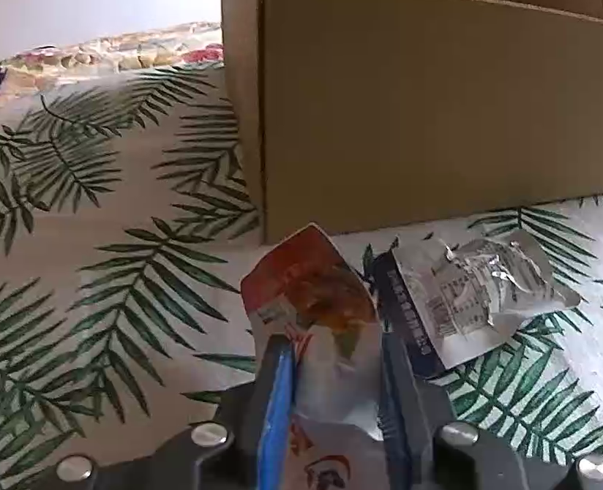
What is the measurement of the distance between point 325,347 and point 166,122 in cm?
23.9

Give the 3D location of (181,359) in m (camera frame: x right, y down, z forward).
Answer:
(-0.049, 0.046, 0.173)

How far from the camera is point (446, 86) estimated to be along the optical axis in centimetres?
17.0

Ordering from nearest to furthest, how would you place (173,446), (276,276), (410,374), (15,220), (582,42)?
1. (173,446)
2. (410,374)
3. (276,276)
4. (582,42)
5. (15,220)

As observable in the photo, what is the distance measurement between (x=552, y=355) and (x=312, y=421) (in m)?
0.125

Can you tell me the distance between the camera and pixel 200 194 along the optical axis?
0.803 feet

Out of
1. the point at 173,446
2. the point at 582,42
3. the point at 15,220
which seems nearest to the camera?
the point at 173,446

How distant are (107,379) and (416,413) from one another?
0.426 feet

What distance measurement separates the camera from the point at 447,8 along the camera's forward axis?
142 millimetres

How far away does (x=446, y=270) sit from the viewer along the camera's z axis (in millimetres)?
191

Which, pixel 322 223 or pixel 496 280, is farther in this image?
pixel 322 223

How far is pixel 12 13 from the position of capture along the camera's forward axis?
4.963ft

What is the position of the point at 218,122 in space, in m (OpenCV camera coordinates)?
(-0.058, -0.084, 0.301)

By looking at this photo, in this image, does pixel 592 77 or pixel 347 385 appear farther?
pixel 592 77

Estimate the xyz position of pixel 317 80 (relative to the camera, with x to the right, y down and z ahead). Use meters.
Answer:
(0.005, -0.060, 0.158)

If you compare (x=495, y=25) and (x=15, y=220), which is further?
(x=15, y=220)

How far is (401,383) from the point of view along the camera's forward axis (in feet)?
0.312

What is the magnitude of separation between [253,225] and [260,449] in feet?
0.523

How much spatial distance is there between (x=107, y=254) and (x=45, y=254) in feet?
0.121

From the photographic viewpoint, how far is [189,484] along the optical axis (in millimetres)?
67

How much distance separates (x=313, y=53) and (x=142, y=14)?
1988 mm

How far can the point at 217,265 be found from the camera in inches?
8.23

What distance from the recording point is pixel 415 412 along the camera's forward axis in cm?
8.5
